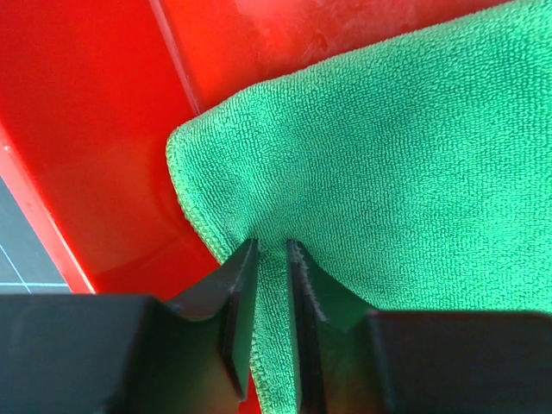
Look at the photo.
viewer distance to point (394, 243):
127mm
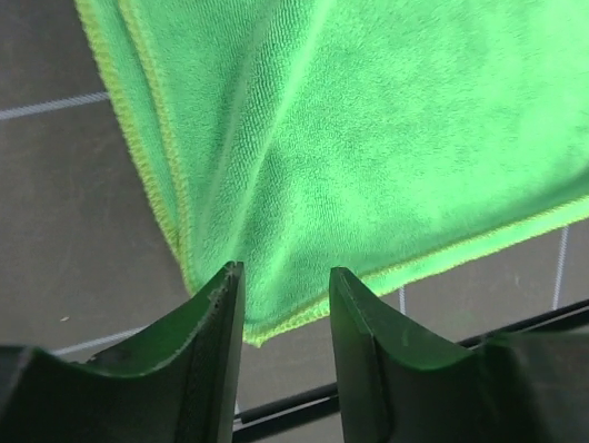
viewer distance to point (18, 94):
162mm
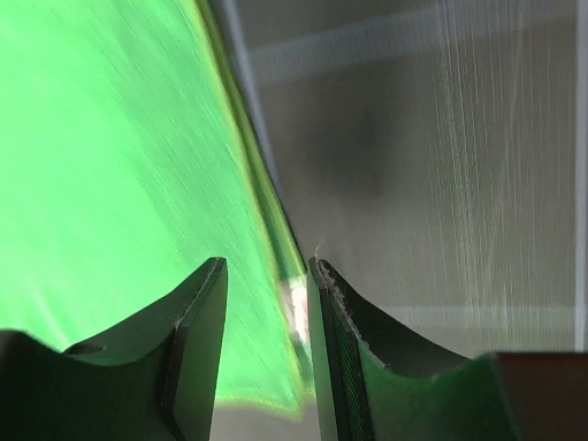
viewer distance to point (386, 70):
149mm
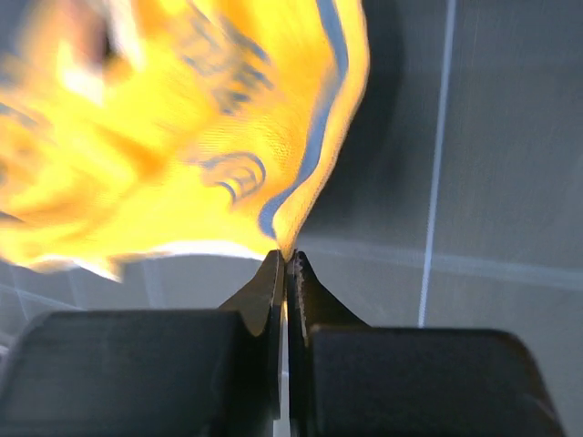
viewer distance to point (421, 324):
221mm
